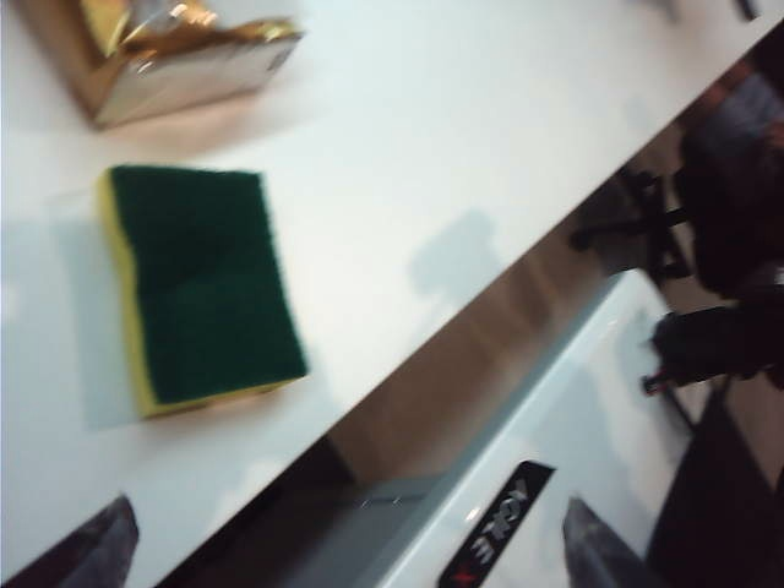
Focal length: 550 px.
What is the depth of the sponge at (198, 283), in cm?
23.9
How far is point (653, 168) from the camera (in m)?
2.40
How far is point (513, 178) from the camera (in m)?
0.45
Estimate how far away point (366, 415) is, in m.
1.22
